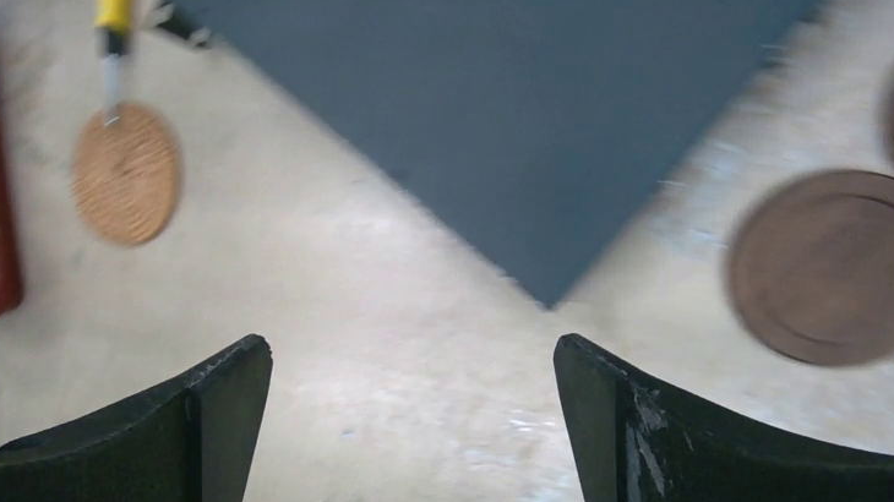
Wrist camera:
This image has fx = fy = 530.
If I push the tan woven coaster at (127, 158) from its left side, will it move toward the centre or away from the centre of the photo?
toward the centre
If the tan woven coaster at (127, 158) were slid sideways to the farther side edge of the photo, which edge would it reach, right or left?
right
